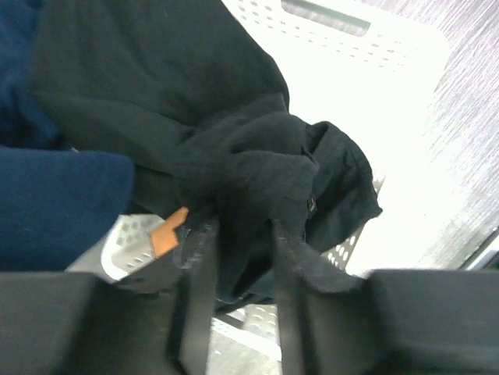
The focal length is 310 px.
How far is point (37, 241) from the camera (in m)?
0.156
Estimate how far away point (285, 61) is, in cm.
32.8
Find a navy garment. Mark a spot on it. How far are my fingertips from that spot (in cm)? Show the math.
Where the fingertips would meet: at (245, 223), depth ≈ 14.9 cm
Navy garment: at (63, 198), depth ≈ 16.6 cm
Ahead = object depth − fingertip depth = 16.6 − 14.9 = 1.7 cm
Right of the fingertips ≈ -10.0 cm
Down from the fingertips ≈ -1.1 cm
Total distance = √(ahead² + right² + down²) = √(1.7² + (-10.0)² + (-1.1)²) = 10.2 cm
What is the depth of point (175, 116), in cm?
26.6
